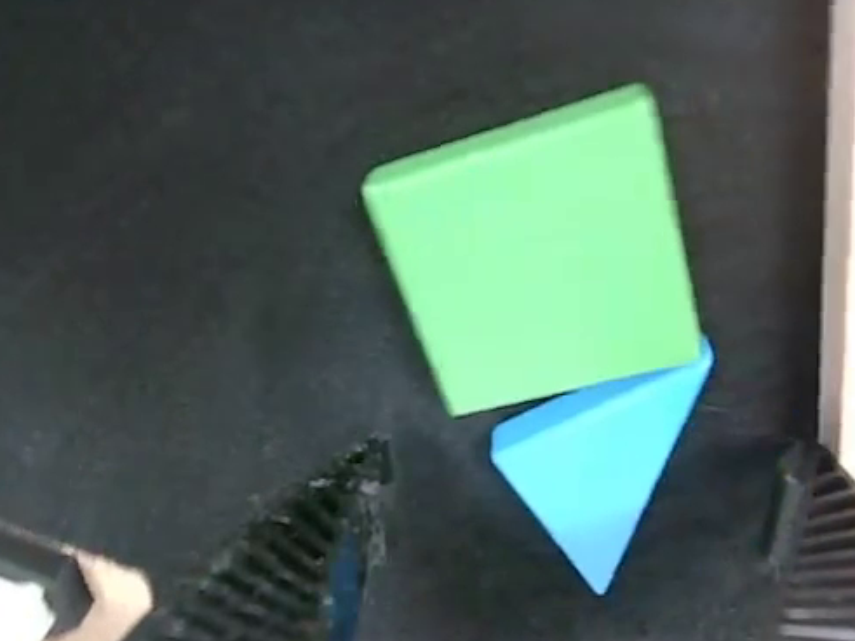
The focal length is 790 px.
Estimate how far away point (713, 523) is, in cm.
13.2
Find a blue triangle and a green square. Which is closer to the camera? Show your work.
Blue triangle: at (582, 455), depth: about 11.9 cm
Green square: at (528, 236), depth: about 9.8 cm
Comparison: 9.8 < 11.9
Closer to the camera: green square
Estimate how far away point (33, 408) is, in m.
0.132
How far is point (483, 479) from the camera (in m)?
0.131
